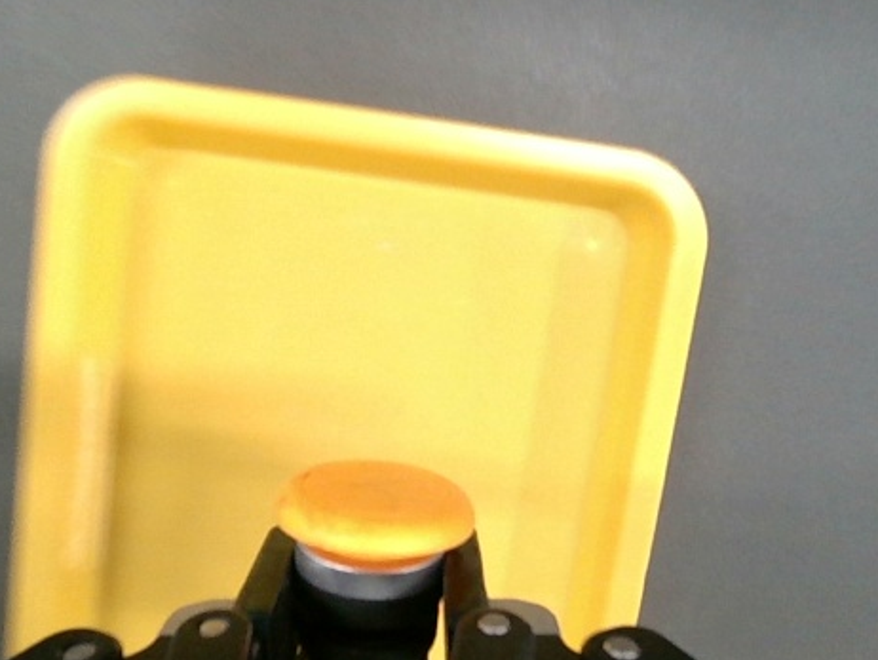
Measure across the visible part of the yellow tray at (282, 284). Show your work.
Real size ≈ 26.7 cm
Edge pixels: (28, 360), (676, 410)
Size in the image = sqrt((676 - 28)^2 + (410 - 360)^2) = 650 px
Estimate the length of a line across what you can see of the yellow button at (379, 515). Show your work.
Real size ≈ 3.8 cm
Edge pixels: (278, 506), (473, 525)
Size in the image = sqrt((473 - 278)^2 + (525 - 506)^2) = 196 px
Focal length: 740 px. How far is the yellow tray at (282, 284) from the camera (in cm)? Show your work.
Distance = focal length * real size / size in the image = 740 * 26.7 / 650 = 30.4 cm
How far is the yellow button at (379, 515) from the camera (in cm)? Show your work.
Distance = focal length * real size / size in the image = 740 * 3.8 / 196 = 14.3 cm
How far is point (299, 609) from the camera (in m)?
0.141
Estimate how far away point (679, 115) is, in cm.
31.7
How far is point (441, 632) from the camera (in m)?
0.220
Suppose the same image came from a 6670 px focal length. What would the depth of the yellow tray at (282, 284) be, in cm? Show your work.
Distance = focal length * real size / size in the image = 6670 * 26.7 / 650 = 274.0 cm
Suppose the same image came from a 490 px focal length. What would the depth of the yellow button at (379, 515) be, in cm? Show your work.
Distance = focal length * real size / size in the image = 490 * 3.8 / 196 = 9.5 cm
